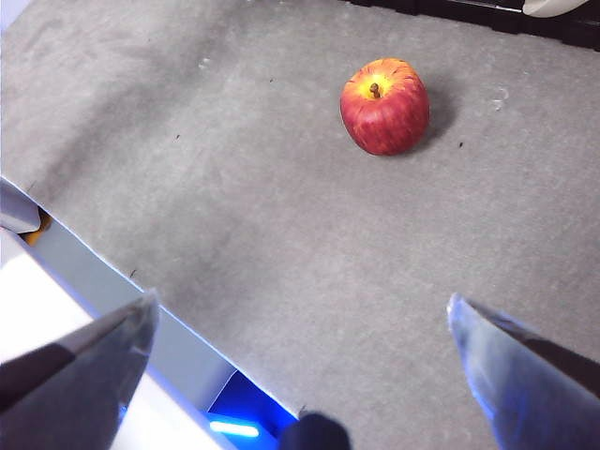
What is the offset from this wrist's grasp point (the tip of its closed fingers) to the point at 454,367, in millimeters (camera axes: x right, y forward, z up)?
(102, 163, -75)

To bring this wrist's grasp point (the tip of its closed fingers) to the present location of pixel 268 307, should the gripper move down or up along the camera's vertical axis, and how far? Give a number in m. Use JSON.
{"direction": "down", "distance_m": 0.046}

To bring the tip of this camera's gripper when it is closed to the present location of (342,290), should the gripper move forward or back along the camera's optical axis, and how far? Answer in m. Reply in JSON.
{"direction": "forward", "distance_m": 0.211}

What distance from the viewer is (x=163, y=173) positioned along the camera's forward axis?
1.502ft

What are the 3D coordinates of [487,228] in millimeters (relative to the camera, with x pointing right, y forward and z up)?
(138, 323, -3)

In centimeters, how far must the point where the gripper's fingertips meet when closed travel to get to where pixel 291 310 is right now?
22.3

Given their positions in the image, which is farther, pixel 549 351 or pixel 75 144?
pixel 75 144

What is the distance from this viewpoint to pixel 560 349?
0.255ft

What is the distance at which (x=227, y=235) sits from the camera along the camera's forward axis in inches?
15.75

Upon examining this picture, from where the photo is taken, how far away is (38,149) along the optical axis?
55.0 cm

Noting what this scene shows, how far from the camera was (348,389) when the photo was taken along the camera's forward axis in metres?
0.089

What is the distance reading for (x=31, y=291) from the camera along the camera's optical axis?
467 millimetres

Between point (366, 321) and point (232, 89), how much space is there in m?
0.295

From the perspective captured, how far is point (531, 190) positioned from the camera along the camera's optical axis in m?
0.323

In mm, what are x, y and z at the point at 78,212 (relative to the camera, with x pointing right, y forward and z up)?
(-259, 480, 13)

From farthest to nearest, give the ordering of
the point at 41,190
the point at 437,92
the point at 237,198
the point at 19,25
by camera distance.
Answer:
the point at 19,25 → the point at 41,190 → the point at 237,198 → the point at 437,92

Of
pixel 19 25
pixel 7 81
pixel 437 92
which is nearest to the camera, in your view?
pixel 437 92

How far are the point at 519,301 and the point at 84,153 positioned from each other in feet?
1.614

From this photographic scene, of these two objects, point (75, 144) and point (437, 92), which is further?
point (75, 144)

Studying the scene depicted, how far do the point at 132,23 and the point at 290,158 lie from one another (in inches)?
14.03

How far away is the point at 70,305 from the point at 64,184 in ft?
0.504

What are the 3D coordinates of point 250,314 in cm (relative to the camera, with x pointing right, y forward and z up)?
(-4.9, 36.3, -7.8)

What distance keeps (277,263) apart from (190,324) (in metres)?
0.095

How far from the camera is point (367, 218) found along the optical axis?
14.17 inches

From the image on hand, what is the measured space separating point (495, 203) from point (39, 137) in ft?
1.827

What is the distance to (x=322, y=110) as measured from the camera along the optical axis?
0.418 metres

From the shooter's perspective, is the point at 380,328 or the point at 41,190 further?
the point at 41,190
